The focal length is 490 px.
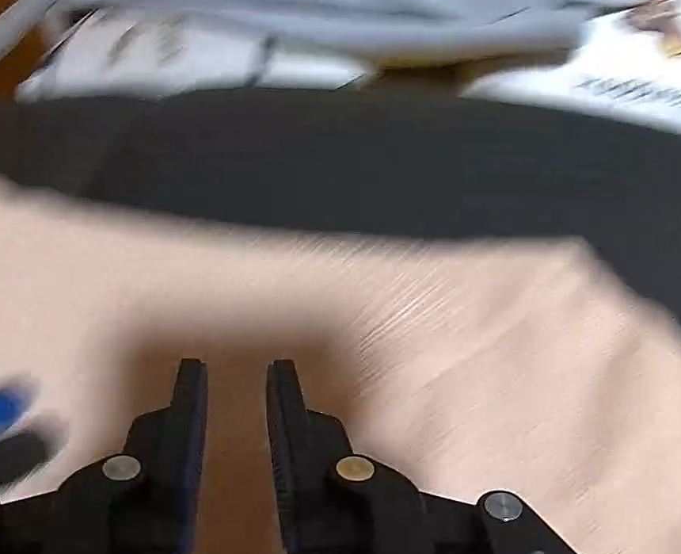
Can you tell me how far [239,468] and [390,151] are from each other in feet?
0.542

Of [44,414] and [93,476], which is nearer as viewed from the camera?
[93,476]

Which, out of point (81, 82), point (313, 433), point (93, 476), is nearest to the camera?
point (93, 476)

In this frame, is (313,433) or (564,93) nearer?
(313,433)

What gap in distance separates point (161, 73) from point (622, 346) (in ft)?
1.768

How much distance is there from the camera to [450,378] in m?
0.144

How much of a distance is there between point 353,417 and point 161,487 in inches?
2.90

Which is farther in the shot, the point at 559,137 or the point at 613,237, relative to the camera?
the point at 559,137

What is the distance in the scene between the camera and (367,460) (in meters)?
0.086

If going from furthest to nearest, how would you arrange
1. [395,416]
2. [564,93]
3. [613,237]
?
1. [564,93]
2. [613,237]
3. [395,416]

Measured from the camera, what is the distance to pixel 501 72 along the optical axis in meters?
0.463

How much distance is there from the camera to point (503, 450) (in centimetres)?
13.0

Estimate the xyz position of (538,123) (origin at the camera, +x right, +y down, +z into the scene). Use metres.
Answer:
(0.110, -0.079, 0.242)

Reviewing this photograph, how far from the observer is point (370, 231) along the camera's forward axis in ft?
0.690

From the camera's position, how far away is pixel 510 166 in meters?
0.225

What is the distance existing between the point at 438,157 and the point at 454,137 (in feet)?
0.059

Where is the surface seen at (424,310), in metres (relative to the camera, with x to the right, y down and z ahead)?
(0.027, 0.011, 0.155)

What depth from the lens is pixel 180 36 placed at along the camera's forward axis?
1.709ft

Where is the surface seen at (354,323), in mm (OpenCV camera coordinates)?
(5, 15, 156)

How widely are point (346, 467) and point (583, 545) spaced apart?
0.084m

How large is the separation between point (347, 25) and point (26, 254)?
1.356ft

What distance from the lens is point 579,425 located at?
0.431 ft

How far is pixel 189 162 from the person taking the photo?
9.94 inches
